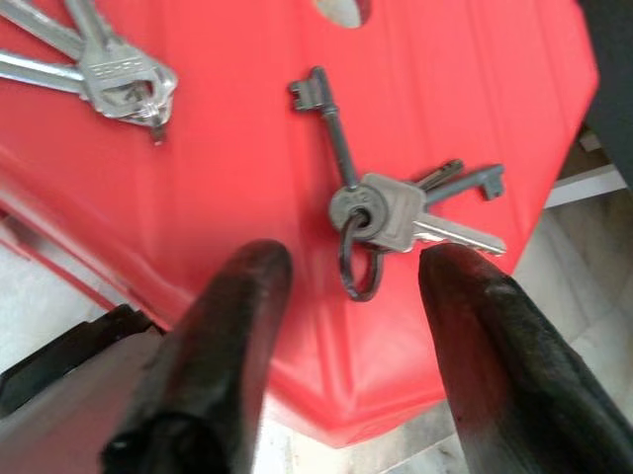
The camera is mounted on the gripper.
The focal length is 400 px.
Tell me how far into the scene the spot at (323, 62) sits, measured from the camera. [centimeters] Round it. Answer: Approx. 14 cm.
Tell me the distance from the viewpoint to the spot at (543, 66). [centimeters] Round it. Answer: Approx. 20 cm.
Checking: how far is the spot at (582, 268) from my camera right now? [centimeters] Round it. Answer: Approx. 89 cm.
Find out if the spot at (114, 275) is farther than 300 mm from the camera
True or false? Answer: False.
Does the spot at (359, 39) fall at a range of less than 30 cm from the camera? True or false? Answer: True.
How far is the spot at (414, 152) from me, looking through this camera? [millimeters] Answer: Approx. 150 mm.
